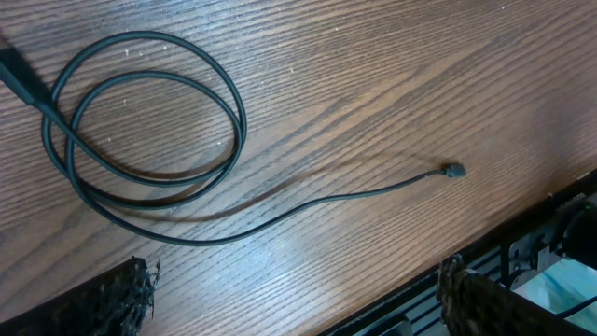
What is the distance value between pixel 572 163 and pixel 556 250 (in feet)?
0.35

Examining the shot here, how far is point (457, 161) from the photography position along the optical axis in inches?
11.28

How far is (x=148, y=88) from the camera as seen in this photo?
177mm

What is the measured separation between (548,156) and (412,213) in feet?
0.62

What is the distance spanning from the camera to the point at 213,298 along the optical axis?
235 millimetres

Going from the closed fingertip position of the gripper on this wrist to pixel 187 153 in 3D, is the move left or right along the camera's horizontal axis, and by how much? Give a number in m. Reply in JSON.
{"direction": "left", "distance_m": 0.071}

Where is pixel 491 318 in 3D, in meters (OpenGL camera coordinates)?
(0.047, -0.037, -0.074)

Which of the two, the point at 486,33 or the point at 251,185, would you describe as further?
the point at 486,33

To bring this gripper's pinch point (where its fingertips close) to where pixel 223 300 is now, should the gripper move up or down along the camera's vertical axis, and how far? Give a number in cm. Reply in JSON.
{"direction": "down", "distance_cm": 7.0}

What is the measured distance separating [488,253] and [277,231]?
0.24 m

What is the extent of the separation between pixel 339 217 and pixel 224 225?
9.5 centimetres

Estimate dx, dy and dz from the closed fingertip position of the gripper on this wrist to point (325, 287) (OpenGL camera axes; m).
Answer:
(0.024, -0.073, -0.178)

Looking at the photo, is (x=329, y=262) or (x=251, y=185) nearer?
(x=251, y=185)

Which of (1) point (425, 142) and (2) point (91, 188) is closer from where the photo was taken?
(2) point (91, 188)

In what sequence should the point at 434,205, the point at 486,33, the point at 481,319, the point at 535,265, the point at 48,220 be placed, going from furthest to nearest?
the point at 535,265 → the point at 434,205 → the point at 486,33 → the point at 48,220 → the point at 481,319

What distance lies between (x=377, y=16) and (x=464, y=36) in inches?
3.40

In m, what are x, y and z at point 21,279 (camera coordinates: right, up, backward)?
(-0.169, -0.067, -0.182)

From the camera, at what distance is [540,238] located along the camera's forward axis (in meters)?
0.33

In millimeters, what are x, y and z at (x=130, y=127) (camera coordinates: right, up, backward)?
(-101, 25, -179)

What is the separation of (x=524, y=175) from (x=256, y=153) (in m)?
0.30

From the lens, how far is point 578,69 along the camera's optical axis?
1.020ft

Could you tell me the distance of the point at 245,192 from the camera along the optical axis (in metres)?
0.22

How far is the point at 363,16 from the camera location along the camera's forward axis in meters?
0.21

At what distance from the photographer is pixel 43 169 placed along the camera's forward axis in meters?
0.17

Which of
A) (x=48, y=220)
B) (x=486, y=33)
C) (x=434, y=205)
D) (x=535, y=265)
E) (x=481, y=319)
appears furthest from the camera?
(x=535, y=265)

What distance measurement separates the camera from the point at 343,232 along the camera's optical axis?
0.862ft

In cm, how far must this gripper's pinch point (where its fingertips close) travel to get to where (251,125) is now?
13.1
